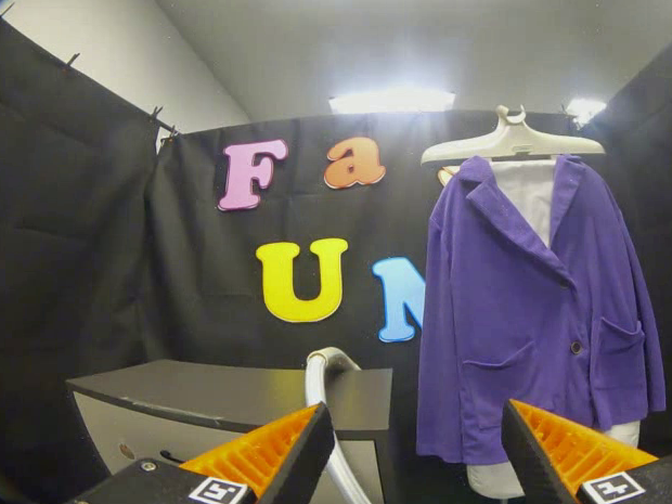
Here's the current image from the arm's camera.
### The spot at pixel (453, 88) vs the purple jacket at (534, 308): how much deeper into the scene is the first? Use a full sentence.
Compared with the purple jacket at (534, 308), the spot at pixel (453, 88) is farther from the lens by 2329 mm.

### What distance is the spot at pixel (583, 51) from the camera at? Use a full sentence.
The z-distance from the camera to the spot at pixel (583, 51) is 1928 mm.

### So how far is the grey cabinet at (230, 396) from the purple jacket at (534, 308)? Use a full sentence.
distance from the grey cabinet at (230, 396) to the purple jacket at (534, 308) is roughly 515 mm

### distance camera the grey cabinet at (230, 396)
Use a full sentence.
Looking through the camera, the grey cabinet at (230, 396) is about 484 mm away.

### How much distance separates the camera from the spot at pixel (130, 324)? Use a full sentence.
The camera sees the spot at pixel (130, 324) at a depth of 1107 mm.

